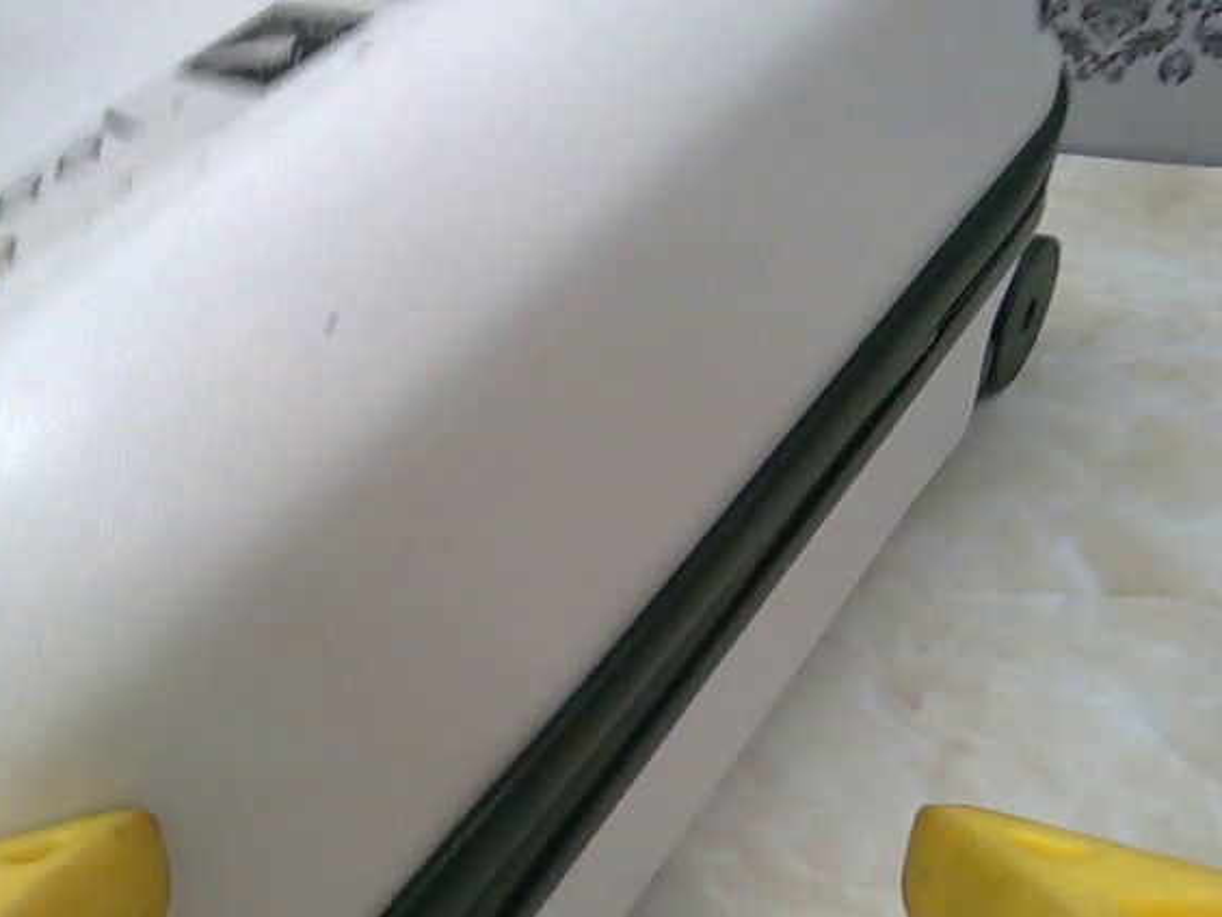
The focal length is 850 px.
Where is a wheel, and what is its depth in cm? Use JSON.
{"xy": [1028, 301], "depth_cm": 29.8}
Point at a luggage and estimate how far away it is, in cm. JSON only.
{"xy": [388, 420], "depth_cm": 9.9}
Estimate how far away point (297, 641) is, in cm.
9.6
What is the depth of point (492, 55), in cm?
11.2
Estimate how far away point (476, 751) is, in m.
0.123
